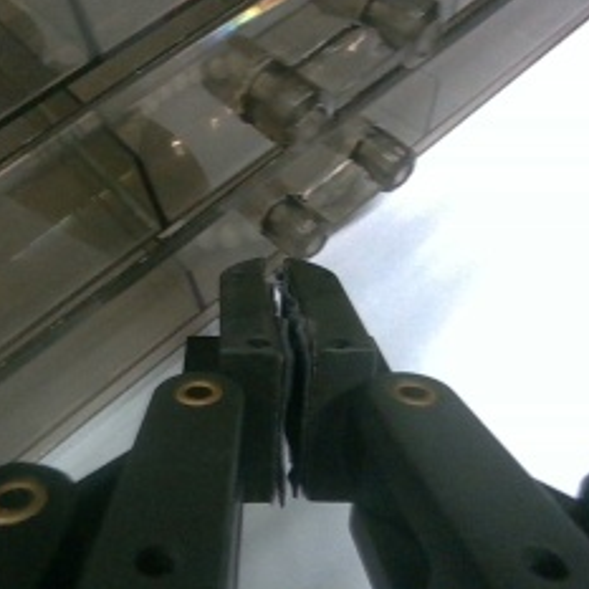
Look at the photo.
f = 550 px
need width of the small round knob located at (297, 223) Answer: approx. 1.3 cm
